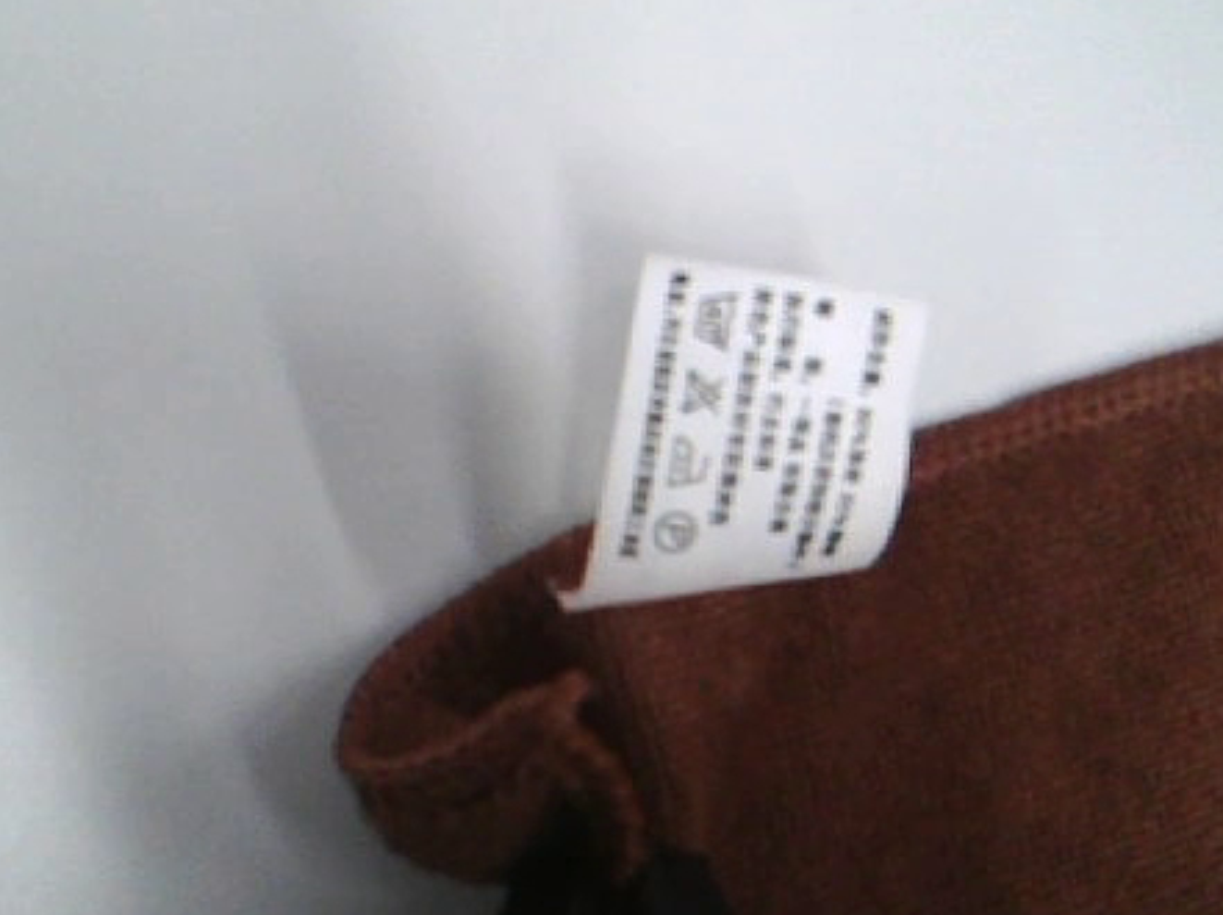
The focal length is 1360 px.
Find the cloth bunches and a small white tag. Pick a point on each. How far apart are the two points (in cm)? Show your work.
Cloth bunches: pixel (467, 769), depth ≈ 11.3 cm
Small white tag: pixel (747, 436), depth ≈ 11.5 cm
Offset in the image plane ≈ 3.6 cm
Depth offset = 11.5 - 11.3 = 0.2 cm
Distance = √(offset in the image plane² + depth offset²) = √(3.6² + 0.2²) = 3.6 cm
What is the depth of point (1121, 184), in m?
0.142
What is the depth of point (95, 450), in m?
0.115
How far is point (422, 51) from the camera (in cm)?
12.4
